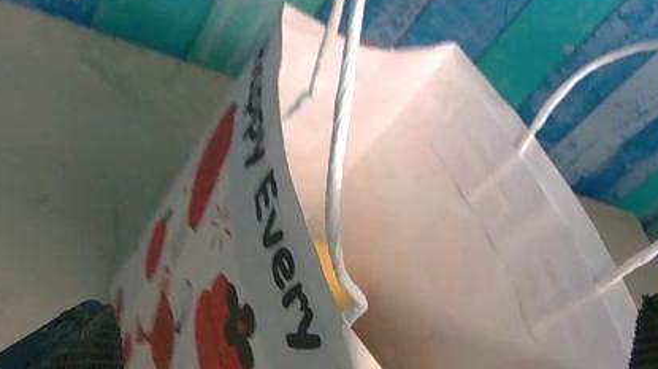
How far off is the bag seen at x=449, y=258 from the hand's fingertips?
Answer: 247 millimeters
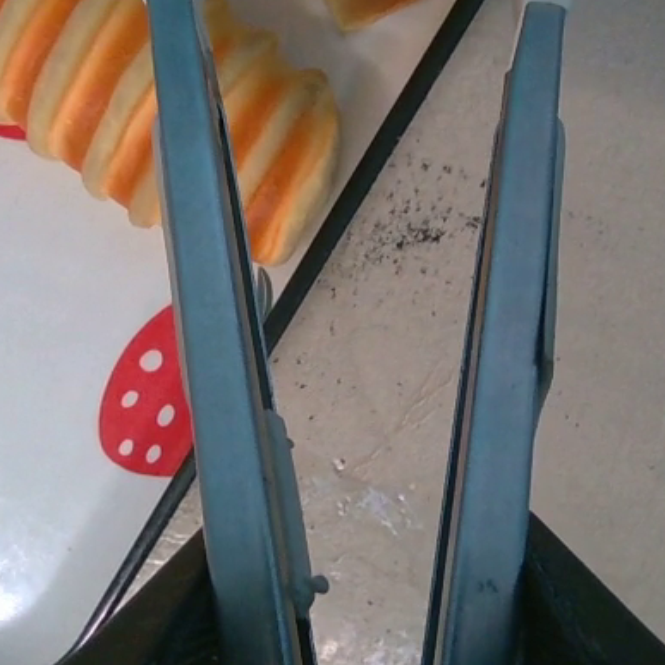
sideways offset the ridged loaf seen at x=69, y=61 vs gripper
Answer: Left by 78 millimeters
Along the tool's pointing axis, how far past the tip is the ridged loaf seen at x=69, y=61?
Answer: 111 millimeters
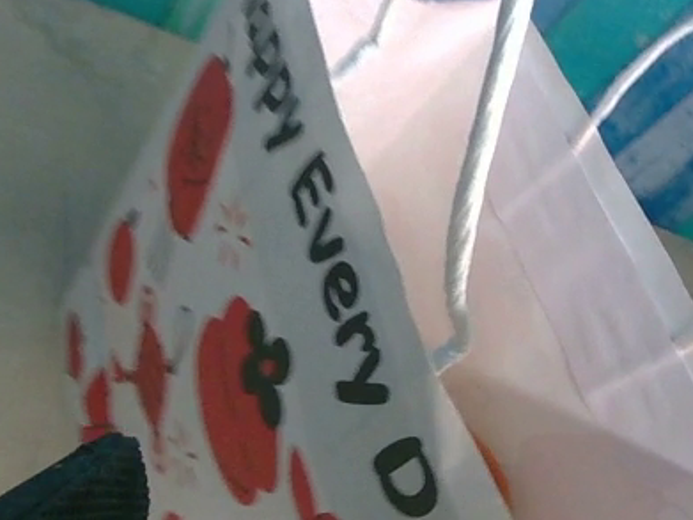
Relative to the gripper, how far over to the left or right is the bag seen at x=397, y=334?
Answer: Left by 8 millimeters
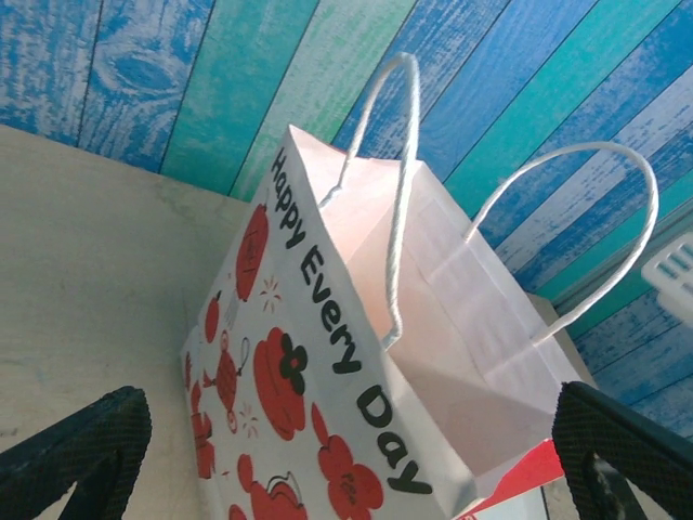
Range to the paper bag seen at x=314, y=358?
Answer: 198 millimeters
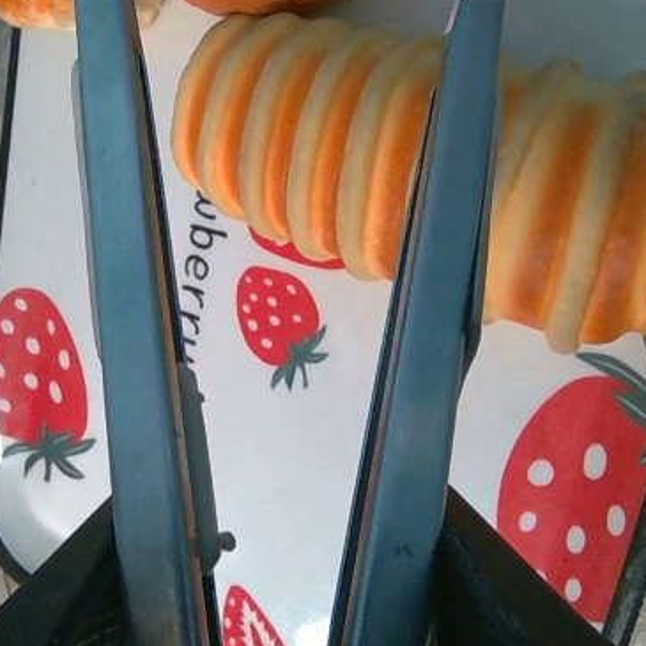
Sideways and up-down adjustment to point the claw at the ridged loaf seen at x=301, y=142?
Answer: Right by 4 millimeters / up by 22 millimeters
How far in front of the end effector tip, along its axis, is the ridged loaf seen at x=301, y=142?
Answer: 104 millimeters
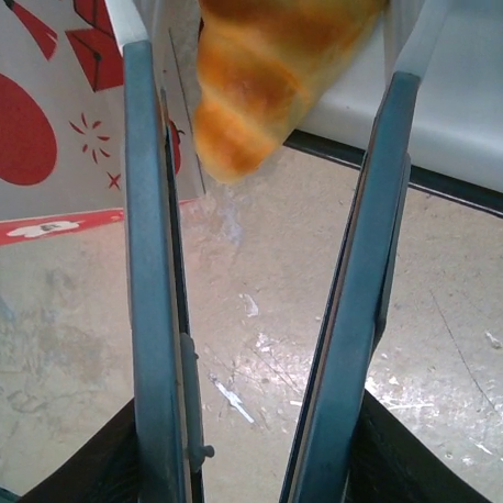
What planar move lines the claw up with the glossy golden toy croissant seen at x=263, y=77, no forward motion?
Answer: Right by 3 millimeters / up by 60 millimeters
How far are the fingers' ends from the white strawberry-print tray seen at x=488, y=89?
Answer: 154 millimeters
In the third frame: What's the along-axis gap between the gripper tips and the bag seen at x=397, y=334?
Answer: 46 millimeters
